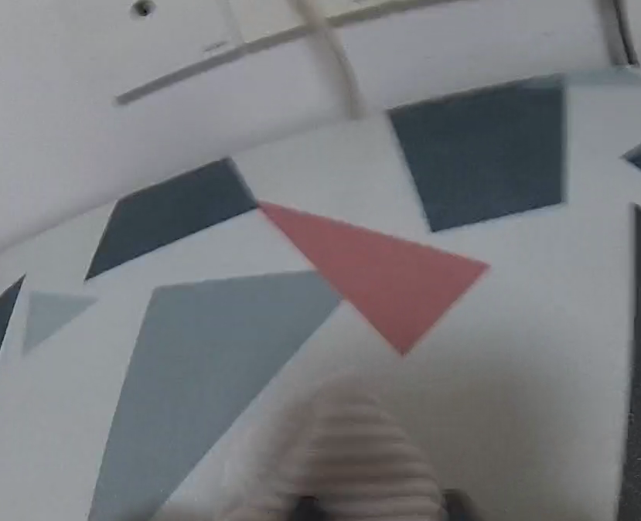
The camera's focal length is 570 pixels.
- From where this photo was taken, how far away is pixel <458, 254>?
a: 0.148 m b: 0.095 m c: 0.061 m d: 0.231 m
- d
- Depth check: which is nearer the camera, pixel <148, 93> or pixel <546, 198>?
a: pixel <148, 93> b: pixel <546, 198>
- b
- I'd like the distance from the camera to pixel <78, 288>.
a: 0.078 m b: 0.301 m c: 0.153 m d: 0.040 m
- b
- Can you measure pixel <20, 43> to pixel <148, 93>?
a: 0.053 m b: 0.086 m
- b
- Guess how far pixel <310, 288> is from the lens.
a: 0.242 m b: 0.111 m
- a
